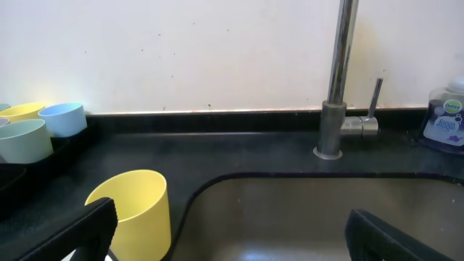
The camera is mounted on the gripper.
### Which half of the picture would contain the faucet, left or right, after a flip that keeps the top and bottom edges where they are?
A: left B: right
A

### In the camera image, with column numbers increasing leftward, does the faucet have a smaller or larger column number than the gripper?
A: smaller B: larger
A

